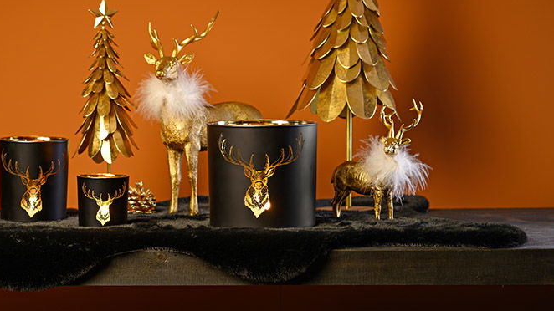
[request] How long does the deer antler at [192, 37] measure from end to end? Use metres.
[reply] 0.09 m
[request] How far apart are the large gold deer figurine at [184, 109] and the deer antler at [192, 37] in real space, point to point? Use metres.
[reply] 0.11 m
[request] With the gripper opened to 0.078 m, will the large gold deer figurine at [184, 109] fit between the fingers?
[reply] No
